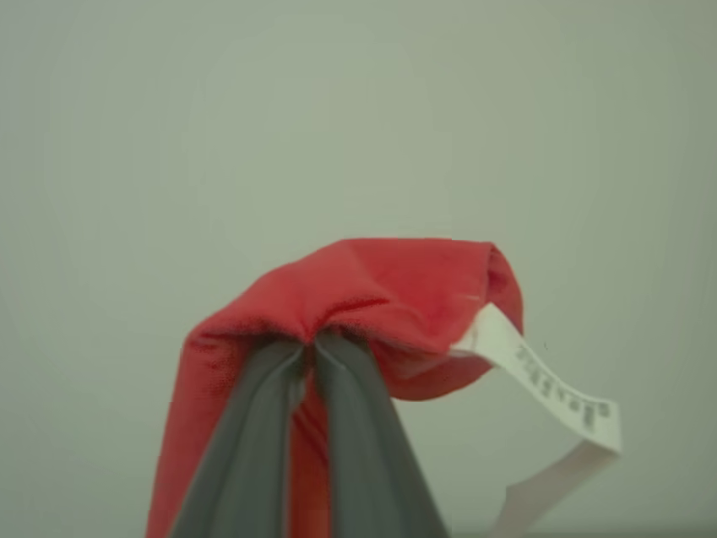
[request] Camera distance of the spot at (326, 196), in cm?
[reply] approximately 52.9cm
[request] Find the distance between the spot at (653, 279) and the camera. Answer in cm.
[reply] approximately 57.4cm
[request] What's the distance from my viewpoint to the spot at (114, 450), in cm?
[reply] approximately 54.5cm
